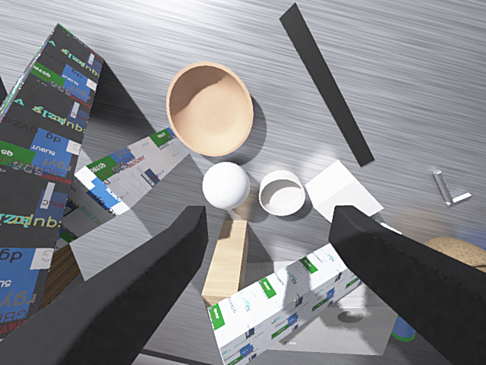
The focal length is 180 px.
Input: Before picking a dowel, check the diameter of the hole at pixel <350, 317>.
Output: 3.3 centimetres
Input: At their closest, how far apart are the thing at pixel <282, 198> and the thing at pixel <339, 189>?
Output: 0.5 centimetres
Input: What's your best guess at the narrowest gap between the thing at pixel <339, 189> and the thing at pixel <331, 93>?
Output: 1.3 centimetres
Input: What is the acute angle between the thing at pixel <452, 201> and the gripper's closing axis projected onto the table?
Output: 50°
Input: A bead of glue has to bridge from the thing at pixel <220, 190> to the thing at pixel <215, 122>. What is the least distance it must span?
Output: 0.9 centimetres
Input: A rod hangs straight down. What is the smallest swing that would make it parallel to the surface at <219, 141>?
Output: 50°
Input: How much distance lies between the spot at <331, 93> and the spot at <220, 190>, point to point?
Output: 15.0 centimetres
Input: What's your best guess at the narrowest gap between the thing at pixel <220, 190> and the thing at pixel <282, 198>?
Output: 1.4 centimetres
